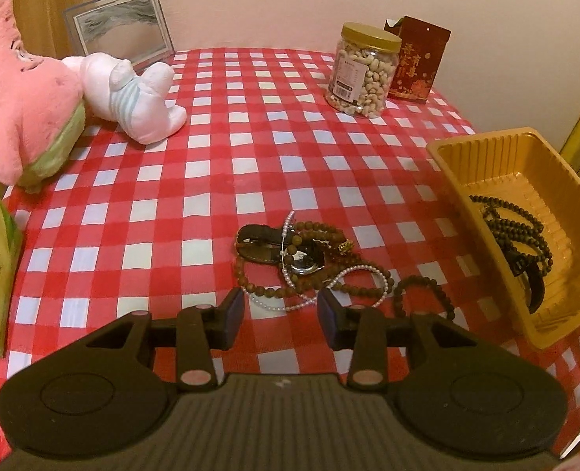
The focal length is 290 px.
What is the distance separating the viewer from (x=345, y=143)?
14.68 inches

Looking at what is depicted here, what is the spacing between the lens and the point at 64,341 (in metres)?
0.171

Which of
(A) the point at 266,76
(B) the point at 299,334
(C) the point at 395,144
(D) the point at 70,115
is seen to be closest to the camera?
(B) the point at 299,334

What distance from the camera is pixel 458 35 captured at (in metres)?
0.572

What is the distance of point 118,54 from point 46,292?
0.434m

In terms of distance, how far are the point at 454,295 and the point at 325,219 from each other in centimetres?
15.1

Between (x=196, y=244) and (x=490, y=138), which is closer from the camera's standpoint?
(x=196, y=244)

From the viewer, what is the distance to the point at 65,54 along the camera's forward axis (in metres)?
0.320

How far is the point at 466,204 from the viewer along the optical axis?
255 millimetres

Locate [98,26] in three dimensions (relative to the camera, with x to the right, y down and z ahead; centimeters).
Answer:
(-32.4, -35.3, 32.2)

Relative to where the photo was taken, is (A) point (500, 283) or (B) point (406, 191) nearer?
(A) point (500, 283)

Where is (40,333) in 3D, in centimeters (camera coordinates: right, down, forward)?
(-20.7, 8.5, 16.8)

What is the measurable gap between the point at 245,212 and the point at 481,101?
0.953m

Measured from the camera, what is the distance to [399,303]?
0.235 metres

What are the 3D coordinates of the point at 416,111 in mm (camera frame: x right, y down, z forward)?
(238, -228, 475)

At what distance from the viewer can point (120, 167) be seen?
29.4 cm

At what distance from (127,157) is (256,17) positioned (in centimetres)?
45.7

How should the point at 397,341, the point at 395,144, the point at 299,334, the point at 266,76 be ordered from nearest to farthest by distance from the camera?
the point at 397,341 → the point at 299,334 → the point at 395,144 → the point at 266,76

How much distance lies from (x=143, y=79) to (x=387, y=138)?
335mm

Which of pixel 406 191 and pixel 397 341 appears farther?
pixel 406 191

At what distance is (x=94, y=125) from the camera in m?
0.338

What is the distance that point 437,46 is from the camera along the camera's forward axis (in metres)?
0.397

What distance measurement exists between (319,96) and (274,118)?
0.371ft
